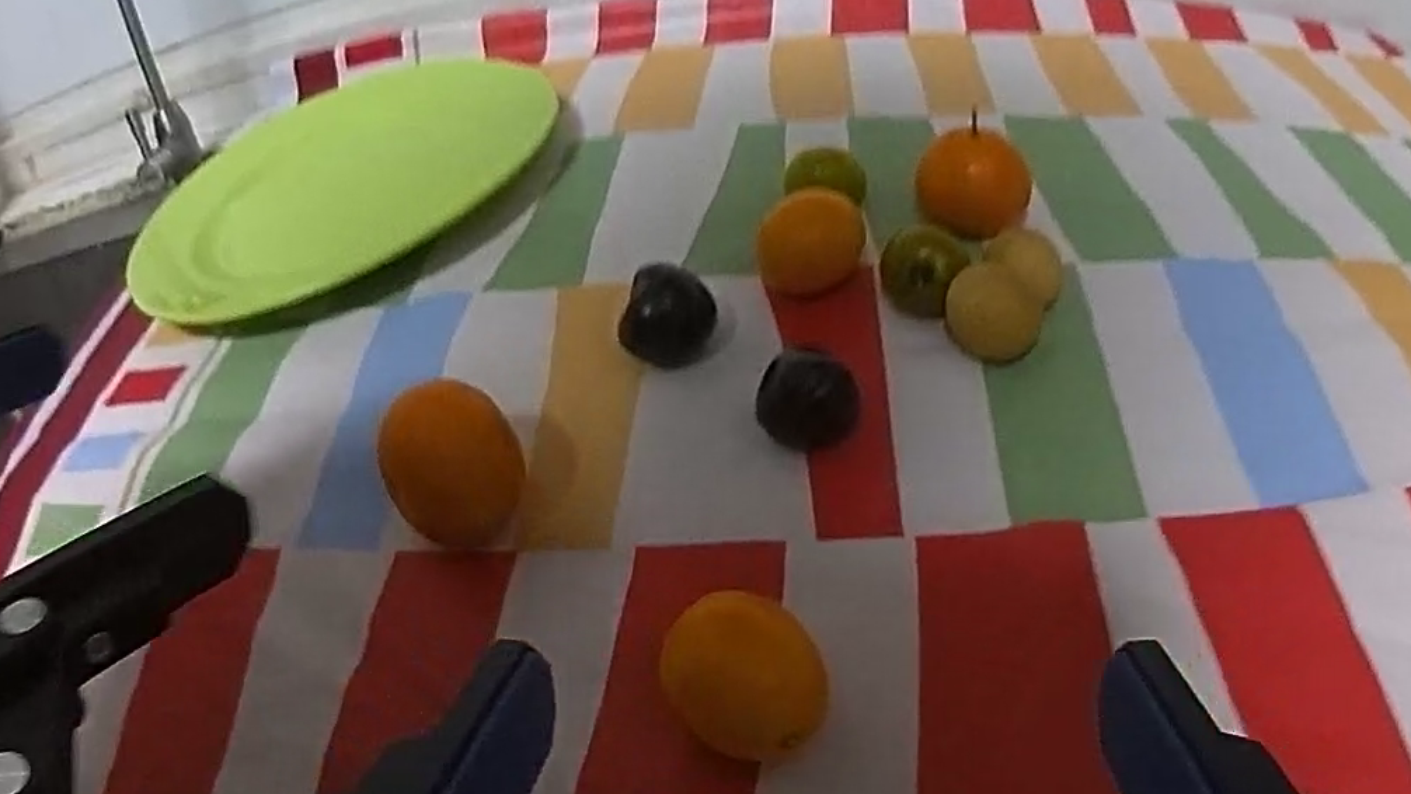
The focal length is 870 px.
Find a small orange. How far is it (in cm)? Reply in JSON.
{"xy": [449, 456], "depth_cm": 18.9}
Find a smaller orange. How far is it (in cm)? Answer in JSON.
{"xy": [815, 229], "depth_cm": 26.3}
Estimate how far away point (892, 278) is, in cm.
26.0
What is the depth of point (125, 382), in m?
0.269
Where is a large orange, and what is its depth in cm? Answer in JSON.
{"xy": [971, 178], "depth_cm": 28.1}
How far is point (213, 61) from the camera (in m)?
0.447
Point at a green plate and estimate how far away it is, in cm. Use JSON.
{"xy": [363, 171], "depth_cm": 36.3}
